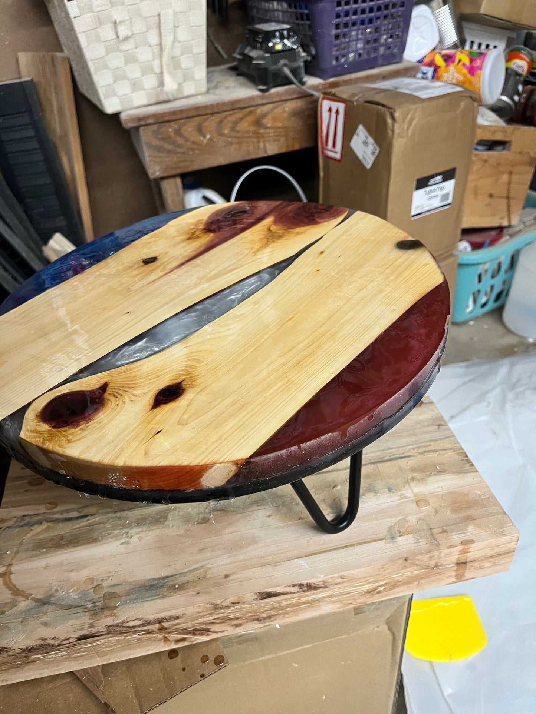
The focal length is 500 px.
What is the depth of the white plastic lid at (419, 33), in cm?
157.7
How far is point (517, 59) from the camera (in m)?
1.599
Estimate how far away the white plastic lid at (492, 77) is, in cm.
150.6
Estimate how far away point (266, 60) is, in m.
1.176
